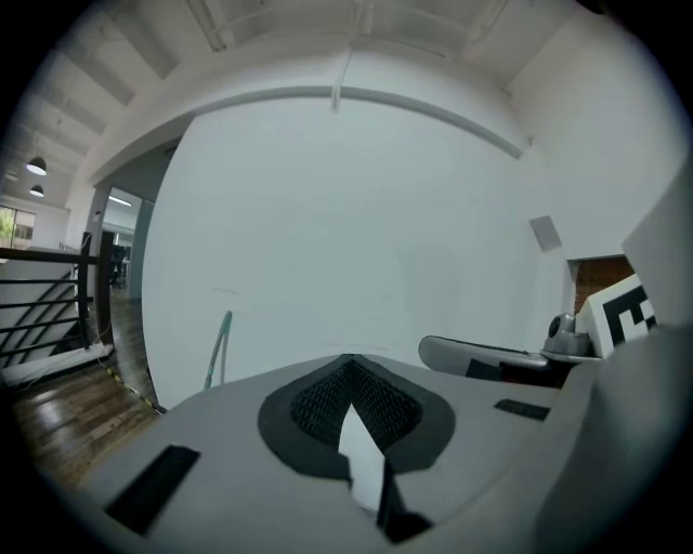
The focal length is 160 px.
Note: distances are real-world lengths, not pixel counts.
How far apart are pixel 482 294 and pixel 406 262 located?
0.406 m

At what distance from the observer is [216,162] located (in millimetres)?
577

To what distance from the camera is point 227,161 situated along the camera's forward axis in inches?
22.79

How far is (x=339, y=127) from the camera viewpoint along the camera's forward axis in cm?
59.4

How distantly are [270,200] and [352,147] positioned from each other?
0.414 m

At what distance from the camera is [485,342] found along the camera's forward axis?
611mm

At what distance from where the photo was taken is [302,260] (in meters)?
0.589

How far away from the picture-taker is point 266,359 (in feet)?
1.909

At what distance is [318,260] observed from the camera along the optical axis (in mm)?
591

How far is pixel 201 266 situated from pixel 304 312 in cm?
51.1

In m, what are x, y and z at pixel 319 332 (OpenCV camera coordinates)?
(-0.106, 0.214, 0.589)

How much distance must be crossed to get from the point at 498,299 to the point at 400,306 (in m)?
0.524

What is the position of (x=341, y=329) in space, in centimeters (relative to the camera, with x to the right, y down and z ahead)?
(-2.4, 20.1, 59.1)

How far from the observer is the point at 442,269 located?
0.606 metres

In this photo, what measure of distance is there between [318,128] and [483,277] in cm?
101.1

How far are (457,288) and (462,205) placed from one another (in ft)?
1.230

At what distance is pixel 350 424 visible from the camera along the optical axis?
1.484 ft

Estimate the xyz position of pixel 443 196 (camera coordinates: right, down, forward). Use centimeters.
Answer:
(41.1, -34.4, 60.7)
